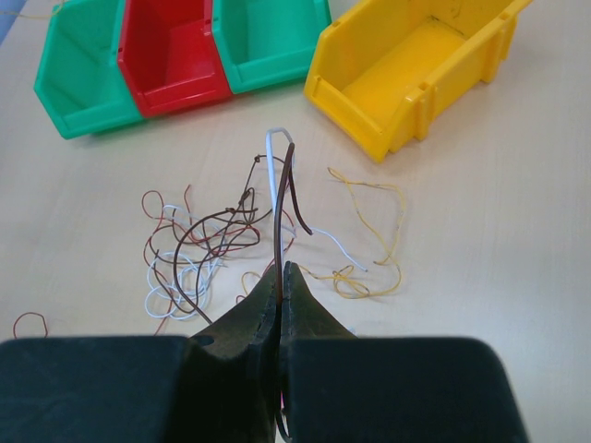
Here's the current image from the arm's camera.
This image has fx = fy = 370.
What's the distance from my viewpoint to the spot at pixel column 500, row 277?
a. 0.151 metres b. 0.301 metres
b

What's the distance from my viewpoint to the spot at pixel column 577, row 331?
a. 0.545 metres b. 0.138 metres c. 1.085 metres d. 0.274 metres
d

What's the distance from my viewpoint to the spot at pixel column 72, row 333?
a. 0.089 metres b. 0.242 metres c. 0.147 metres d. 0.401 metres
d

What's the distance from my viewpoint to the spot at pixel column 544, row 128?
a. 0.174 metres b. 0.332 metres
b

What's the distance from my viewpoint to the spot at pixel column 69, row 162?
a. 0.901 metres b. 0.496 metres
b

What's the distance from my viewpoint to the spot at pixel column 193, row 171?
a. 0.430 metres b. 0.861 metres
a

